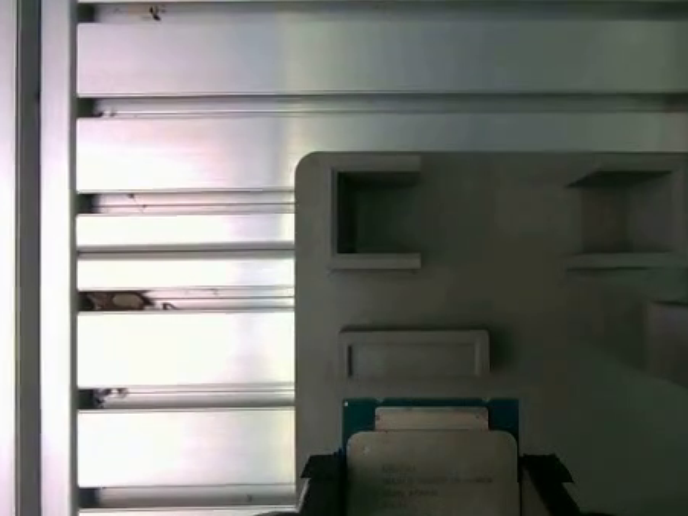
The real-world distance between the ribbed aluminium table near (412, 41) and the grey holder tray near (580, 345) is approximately 5.6 inches.
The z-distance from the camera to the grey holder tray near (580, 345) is 9.3 inches.
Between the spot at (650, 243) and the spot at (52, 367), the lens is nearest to the spot at (650, 243).
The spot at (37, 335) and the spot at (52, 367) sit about 0.6 inches from each other.
